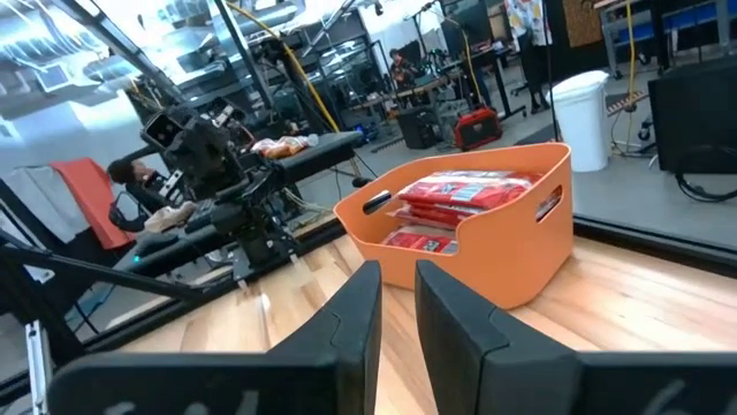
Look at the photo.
how much further back is point column 589, row 42 compared to point column 164, row 274
Roughly 342 cm farther from the camera.
What distance separates point column 217, row 187 from the camera?
64 cm, roughly.
Can you see whether point column 708, row 219 or point column 82, row 118 is farther from the camera?
It would be point column 82, row 118.
What's the camera depth reading for point column 31, row 201?
372 cm or so.
How far away from the viewer does point column 622, row 198 sit?
It's 213 cm away.
If I drew a straight line from point column 164, row 274 to point column 31, row 201, how long would it be?
My estimate is 404 cm.
